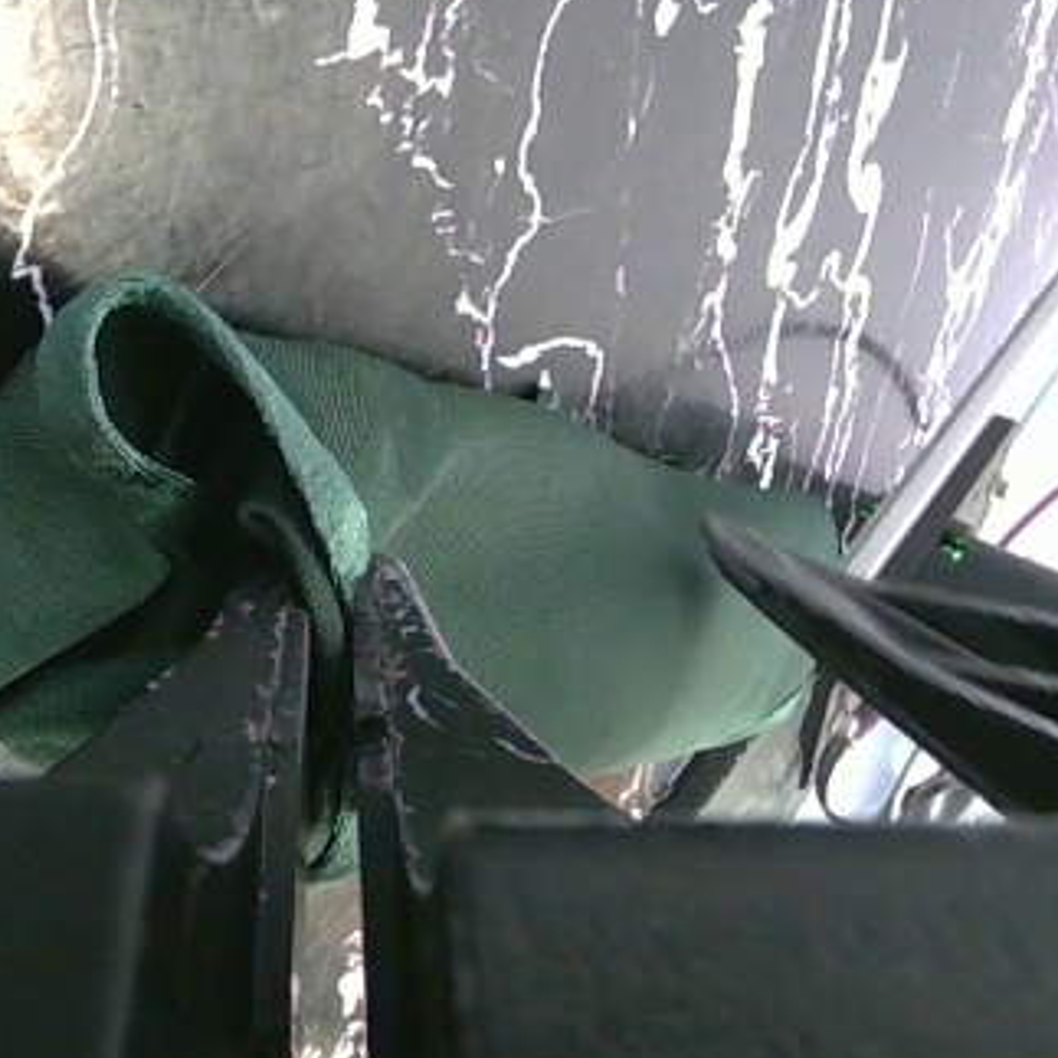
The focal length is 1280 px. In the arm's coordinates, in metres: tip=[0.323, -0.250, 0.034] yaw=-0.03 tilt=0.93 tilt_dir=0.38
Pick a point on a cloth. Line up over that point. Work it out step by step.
Cloth: pixel (473, 486)
Where the gripper would land: (207, 502)
Offset right in the image ≈ 0.050 m
Offset up in the image ≈ -0.021 m
Image right, in the arm's axes = (cos(yaw), sin(yaw)) = (cos(-0.03), sin(-0.03)) = (1.000, -0.030)
Image up, in the arm's axes = (-sin(yaw), cos(yaw)) = (0.030, 1.000)
Move = offset right × image right + offset up × image up = 0.050 × (1.000, -0.030) + (-0.021) × (0.030, 1.000) = (0.049, -0.023) m
New position = tip + move = (0.323, -0.250) + (0.049, -0.023) = (0.372, -0.273) m
Length of the move = √(0.049² + (-0.023)²) = 0.054 m
Lined up before the move (within 0.02 m)? 0.054 ≥ 0.02, so no
